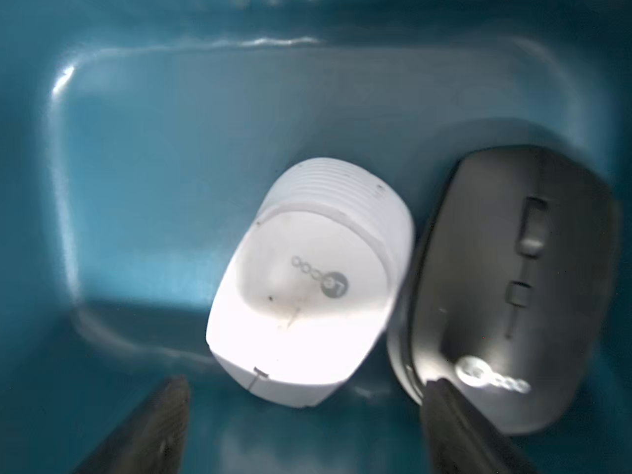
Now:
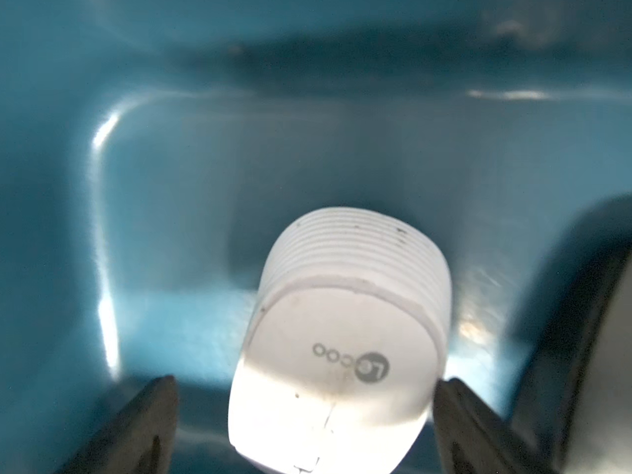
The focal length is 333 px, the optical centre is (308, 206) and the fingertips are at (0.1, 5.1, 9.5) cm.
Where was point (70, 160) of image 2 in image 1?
[34, 110]
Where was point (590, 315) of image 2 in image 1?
[433, 208]
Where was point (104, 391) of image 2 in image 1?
[65, 311]
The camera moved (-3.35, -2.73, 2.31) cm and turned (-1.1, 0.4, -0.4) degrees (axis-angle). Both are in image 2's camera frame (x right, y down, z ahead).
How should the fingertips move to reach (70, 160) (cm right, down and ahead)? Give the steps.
Same point in image 1: (34, 110)
Lens distortion: small
Corrected for the turn = (34, 110) rotated by (1.1, -0.4, 0.4) degrees = (29, 101)
Disparity in y = 101 - 160 = -59 px
Pixels from centre = 101 - 206 = -105 px
Depth = (focal length · move down - pixels from centre · move ahead) / disparity = (333 · (-2.73) - (-105) · 2.31) / (-59) = (-909.09 - (-242.55)) / (-59) = -666.54 / (-59) = 11.3 cm
Right of the camera ≈ -8.1 cm
Down from the camera ≈ -1.4 cm
Offset = (right, down, depth) - fingertips = (-8.1, -1.4, 11.3) - (0.1, 5.1, 9.5) = (-8.2, -6.5, 1.8) cm
Between the fingers? no
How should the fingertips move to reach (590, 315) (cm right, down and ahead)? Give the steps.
Same point in image 1: (433, 208)
Lens distortion: small
Corrected for the turn = (433, 208) rotated by (1.1, -0.4, 0.4) degrees = (430, 202)
Disparity in x = 430 - 590 = -160 px
Pixels from centre = 430 - 308 = 122 px
Depth = (focal length · move right - pixels from centre · move ahead) / disparity = (333 · (-3.35) - 122 · 2.31) / (-160) = (-1115.55 - 281.82) / (-160) = -1397.37 / (-160) = 8.7 cm
Right of the camera ≈ 7.4 cm
Down from the camera ≈ 2.7 cm
Offset = (right, down, depth) - fingertips = (7.4, 2.7, 8.7) - (0.1, 5.1, 9.5) = (7.3, -2.4, -0.8) cm
Between the fingers? no
